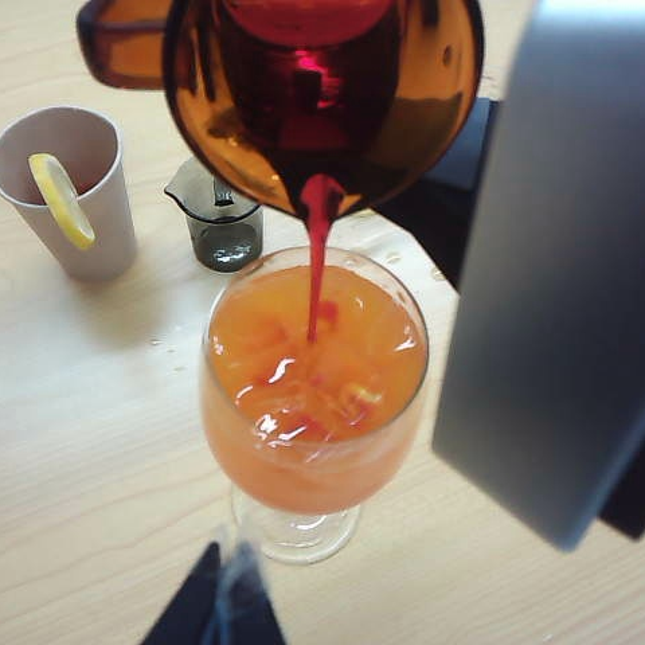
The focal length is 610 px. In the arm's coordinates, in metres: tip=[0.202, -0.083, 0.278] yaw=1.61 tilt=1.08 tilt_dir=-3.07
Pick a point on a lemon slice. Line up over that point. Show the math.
Lemon slice: pixel (61, 199)
Going straight down, the gripper lands: below the image
Error right in the image ≈ -0.110 m
Error up in the image ≈ 0.193 m
Image right, in the arm's axes = (cos(yaw), sin(yaw)) = (cos(1.61), sin(1.61)) = (-0.039, 0.999)
Image up, in the arm's axes = (-sin(yaw), cos(yaw)) = (-0.999, -0.039)
Move = error right × image right + error up × image up = -0.110 × (-0.039, 0.999) + 0.193 × (-0.999, -0.039) = (-0.189, -0.117) m
Goal = tip + move = (0.202, -0.083) + (-0.189, -0.117) = (0.013, -0.200) m
Distance to move = √((-0.189)² + (-0.117)²) = 0.222 m
Lined up before the move (within 0.02 m)? 0.222 ≥ 0.02, so no
